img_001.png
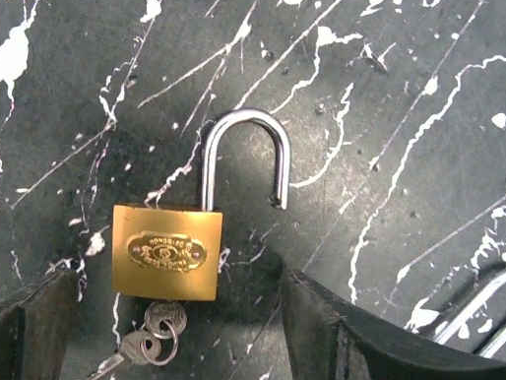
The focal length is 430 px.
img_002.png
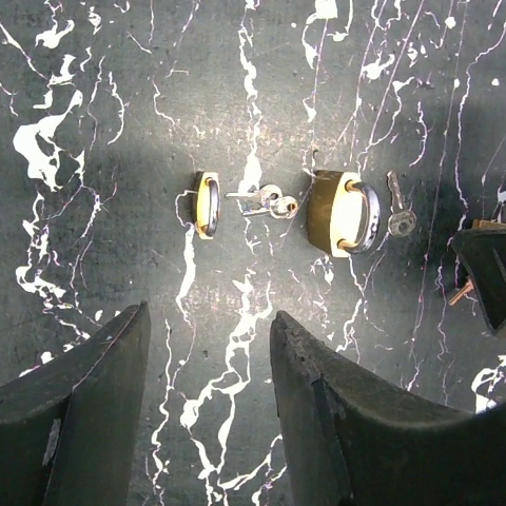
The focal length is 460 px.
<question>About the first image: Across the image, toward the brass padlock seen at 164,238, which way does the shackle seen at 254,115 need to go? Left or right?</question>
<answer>left</answer>
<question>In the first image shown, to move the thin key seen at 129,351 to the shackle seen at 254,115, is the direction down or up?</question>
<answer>up</answer>
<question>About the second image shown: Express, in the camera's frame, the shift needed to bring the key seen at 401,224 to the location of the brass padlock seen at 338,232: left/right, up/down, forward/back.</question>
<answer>left by 2.1 inches, down by 0.3 inches, back by 1.8 inches</answer>
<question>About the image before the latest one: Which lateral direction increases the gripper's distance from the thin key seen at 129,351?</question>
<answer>right</answer>
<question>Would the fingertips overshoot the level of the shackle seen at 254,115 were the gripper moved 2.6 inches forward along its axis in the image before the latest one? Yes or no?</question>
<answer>yes</answer>
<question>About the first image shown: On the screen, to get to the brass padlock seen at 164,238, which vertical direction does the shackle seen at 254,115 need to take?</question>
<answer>down</answer>
